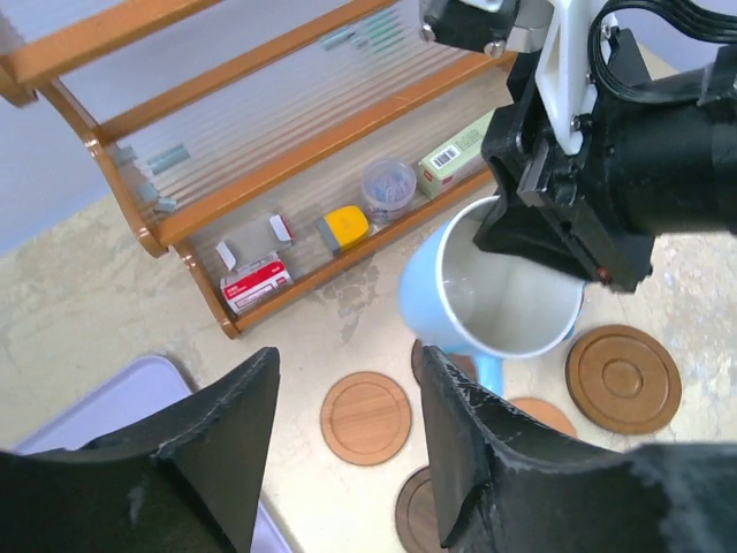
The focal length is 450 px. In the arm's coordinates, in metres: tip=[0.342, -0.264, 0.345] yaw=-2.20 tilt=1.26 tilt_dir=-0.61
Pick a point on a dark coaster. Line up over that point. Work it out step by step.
Dark coaster: pixel (623, 379)
Where the gripper would land: (383, 440)
Gap right in the picture: about 0.242 m
Gap up in the picture: about 0.055 m
Picture right, in the arm's axes = (cos(yaw), sin(yaw)) = (cos(-2.20), sin(-2.20)) = (-0.589, -0.808)
Picture up, in the arm's axes = (-sin(yaw), cos(yaw)) = (0.808, -0.589)
Move = gap right * picture right + gap up * picture up = 0.242 * (-0.589, -0.808) + 0.055 * (0.808, -0.589) = (-0.098, -0.228) m
Goal = tip + move = (0.342, -0.264) + (-0.098, -0.228) = (0.244, -0.492) m
Length of the move = sqrt((-0.098)^2 + (-0.228)^2) = 0.248 m
Lined up to begin with (within 0.02 m)? 0.248 >= 0.02, so no
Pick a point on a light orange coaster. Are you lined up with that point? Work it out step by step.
Light orange coaster: pixel (366, 414)
Where the gripper would land: (383, 440)
Gap right in the picture: about -0.017 m
Gap up in the picture: about 0.025 m
Picture right, in the arm's axes = (cos(yaw), sin(yaw)) = (cos(-2.20), sin(-2.20)) = (-0.589, -0.808)
Picture up, in the arm's axes = (-sin(yaw), cos(yaw)) = (0.808, -0.589)
Move = gap right * picture right + gap up * picture up = -0.017 * (-0.589, -0.808) + 0.025 * (0.808, -0.589) = (0.030, -0.001) m
Goal = tip + move = (0.342, -0.264) + (0.030, -0.001) = (0.372, -0.265) m
Length of the move = sqrt(0.030^2 + (-0.001)^2) = 0.030 m
Lined up (within 0.02 m)? 0.030 >= 0.02, so no
